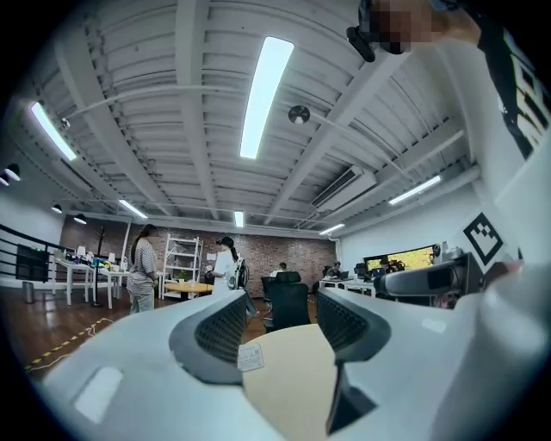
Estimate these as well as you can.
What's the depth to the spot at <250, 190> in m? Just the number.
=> 3.01
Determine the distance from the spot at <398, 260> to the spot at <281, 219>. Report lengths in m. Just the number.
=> 4.01
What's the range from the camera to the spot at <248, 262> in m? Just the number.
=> 4.33
